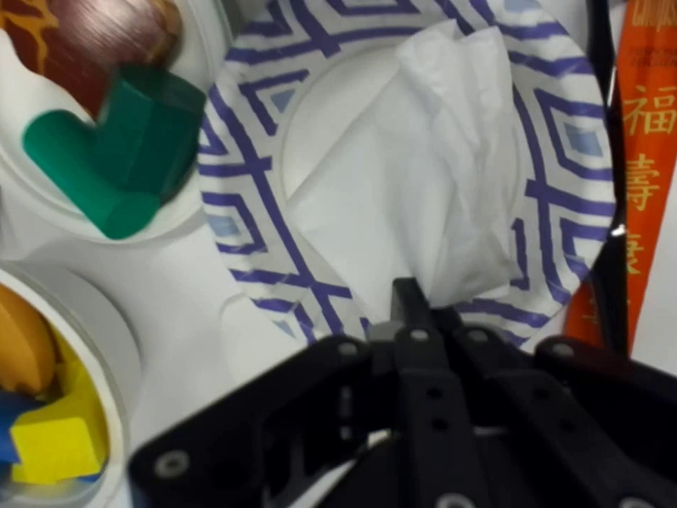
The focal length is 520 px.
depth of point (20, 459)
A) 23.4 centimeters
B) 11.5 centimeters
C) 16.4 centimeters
A
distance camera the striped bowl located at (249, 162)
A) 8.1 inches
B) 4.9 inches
A
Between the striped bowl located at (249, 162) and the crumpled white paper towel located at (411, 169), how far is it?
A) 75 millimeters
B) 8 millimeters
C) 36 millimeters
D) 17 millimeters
A
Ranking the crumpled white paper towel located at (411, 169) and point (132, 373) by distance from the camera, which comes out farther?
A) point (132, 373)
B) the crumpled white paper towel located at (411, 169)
A
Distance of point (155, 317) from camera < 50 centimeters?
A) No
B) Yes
B
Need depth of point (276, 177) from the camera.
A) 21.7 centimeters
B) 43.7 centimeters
A
